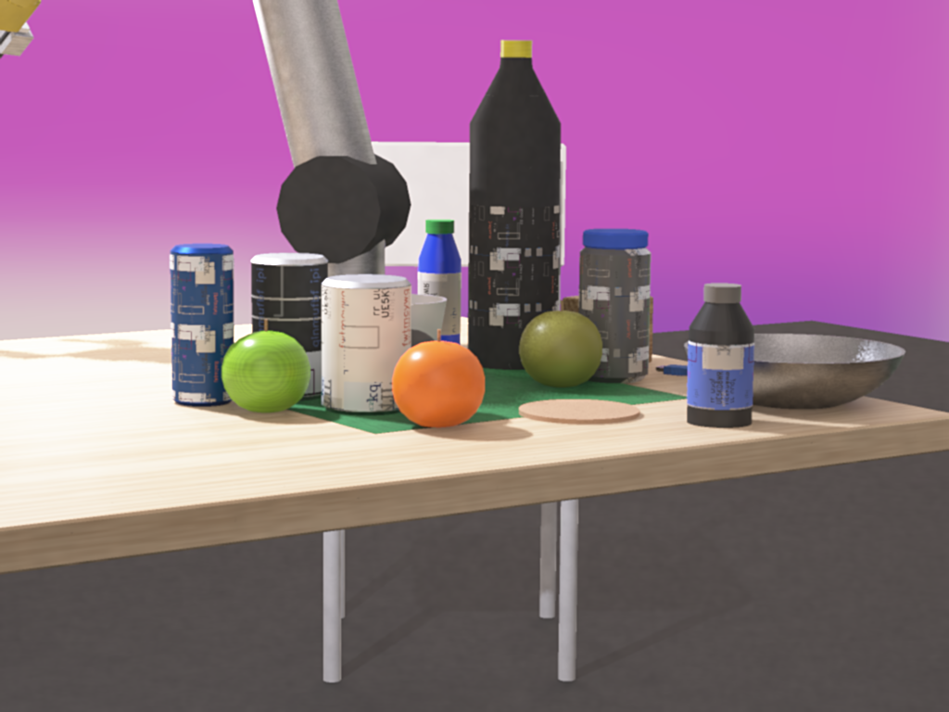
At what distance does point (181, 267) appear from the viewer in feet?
5.51

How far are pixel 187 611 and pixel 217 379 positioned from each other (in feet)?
6.68

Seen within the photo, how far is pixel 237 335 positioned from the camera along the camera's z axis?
2157 millimetres

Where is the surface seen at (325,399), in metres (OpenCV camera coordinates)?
(-0.123, 0.036, 1.673)

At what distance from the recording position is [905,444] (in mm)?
1661

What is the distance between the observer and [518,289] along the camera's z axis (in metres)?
1.91

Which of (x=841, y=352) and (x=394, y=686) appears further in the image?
(x=394, y=686)

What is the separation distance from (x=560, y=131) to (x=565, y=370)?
0.873 ft

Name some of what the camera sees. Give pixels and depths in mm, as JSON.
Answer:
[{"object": "can", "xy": [200, 322], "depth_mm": 1681}]

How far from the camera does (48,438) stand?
5.061 feet

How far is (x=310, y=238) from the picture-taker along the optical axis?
1.90 m

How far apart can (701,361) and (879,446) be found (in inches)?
6.57

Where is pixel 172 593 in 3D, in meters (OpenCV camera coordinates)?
(-0.565, 0.445, 3.777)

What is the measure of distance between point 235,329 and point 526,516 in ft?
7.62

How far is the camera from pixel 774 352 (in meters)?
1.83

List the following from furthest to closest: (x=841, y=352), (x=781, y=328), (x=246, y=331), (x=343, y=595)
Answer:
(x=781, y=328)
(x=343, y=595)
(x=246, y=331)
(x=841, y=352)

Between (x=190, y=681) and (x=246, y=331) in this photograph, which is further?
(x=190, y=681)

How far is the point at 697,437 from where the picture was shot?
5.175 feet
